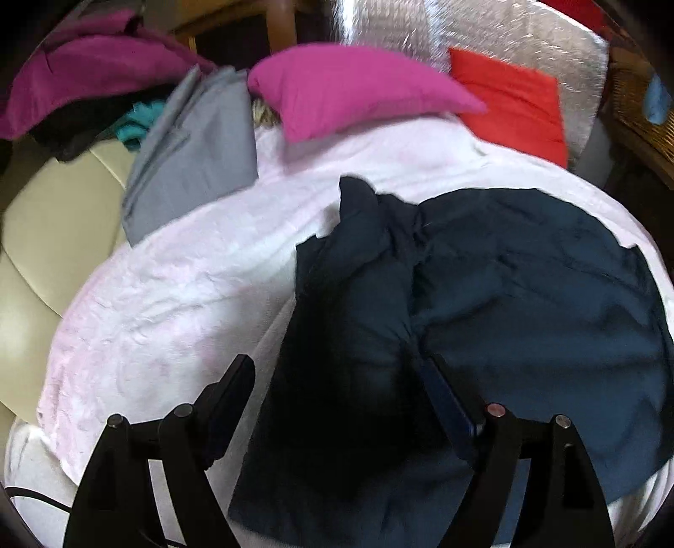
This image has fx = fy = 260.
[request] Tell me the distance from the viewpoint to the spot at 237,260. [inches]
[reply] 10.8
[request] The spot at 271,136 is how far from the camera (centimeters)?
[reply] 43.6
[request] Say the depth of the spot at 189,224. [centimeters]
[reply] 34.2
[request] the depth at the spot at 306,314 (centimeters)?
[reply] 15.0
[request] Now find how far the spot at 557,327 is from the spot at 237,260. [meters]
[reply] 0.304
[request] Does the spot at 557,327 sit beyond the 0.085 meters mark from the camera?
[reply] yes
